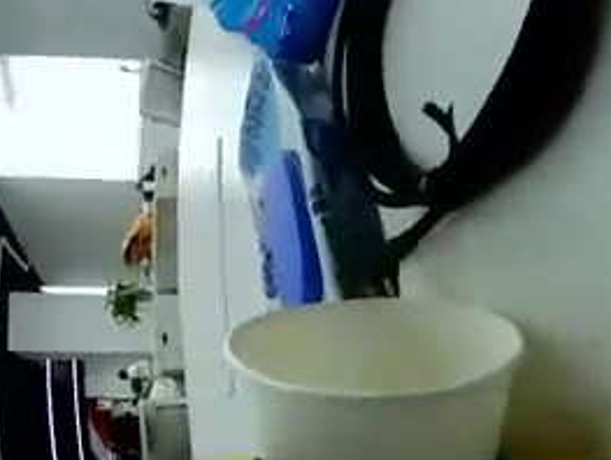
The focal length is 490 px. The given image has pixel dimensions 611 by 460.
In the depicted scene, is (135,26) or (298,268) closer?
(298,268)

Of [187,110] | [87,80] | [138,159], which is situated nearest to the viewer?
[187,110]

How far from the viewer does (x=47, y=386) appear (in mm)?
5092

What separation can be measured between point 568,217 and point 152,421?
308.4 cm

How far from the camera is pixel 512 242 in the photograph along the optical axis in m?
0.122

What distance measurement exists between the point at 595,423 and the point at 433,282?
7.5 centimetres

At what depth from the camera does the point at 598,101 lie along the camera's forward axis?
0.095 meters

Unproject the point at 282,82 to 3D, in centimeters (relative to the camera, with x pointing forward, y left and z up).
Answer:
(24.7, 1.4, 7.6)

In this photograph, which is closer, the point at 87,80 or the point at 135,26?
the point at 135,26

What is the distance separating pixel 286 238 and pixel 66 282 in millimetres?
6727

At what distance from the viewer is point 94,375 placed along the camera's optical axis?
5229 millimetres

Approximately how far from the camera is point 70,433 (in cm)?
489.6

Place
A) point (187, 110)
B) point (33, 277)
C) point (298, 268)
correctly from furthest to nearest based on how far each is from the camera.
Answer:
1. point (33, 277)
2. point (187, 110)
3. point (298, 268)

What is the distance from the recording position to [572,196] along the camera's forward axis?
0.102 meters

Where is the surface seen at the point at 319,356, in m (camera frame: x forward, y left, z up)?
(0.133, -0.003, -0.035)

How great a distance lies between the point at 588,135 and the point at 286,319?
3.66 inches

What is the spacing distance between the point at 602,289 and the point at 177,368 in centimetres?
347.0

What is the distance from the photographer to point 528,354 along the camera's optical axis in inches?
4.52

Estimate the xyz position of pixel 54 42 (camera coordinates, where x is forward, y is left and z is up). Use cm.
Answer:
(294.9, 180.4, 127.2)

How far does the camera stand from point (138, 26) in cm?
295.3

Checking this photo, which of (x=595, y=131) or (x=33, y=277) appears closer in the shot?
(x=595, y=131)

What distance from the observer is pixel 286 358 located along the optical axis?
0.426ft

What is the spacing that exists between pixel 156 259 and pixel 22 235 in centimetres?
317.2
